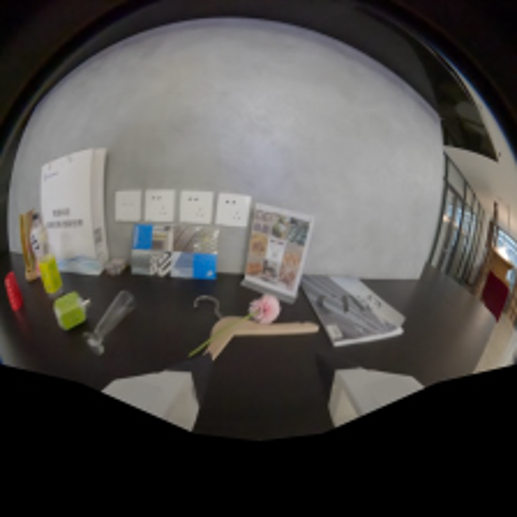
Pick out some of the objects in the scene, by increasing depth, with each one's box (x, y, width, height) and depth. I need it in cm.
- clear glass: [83, 291, 53, 64]; 33.0 cm
- wooden clothes hanger: [194, 295, 125, 65]; 36.5 cm
- pink flower: [249, 295, 33, 28]; 39.3 cm
- white wall socket: [115, 192, 26, 30]; 45.5 cm
- gray magazine: [302, 275, 102, 71]; 46.3 cm
- white wall socket: [145, 189, 30, 33]; 47.6 cm
- white wall socket: [180, 192, 35, 32]; 49.6 cm
- white wall socket: [217, 194, 35, 32]; 51.9 cm

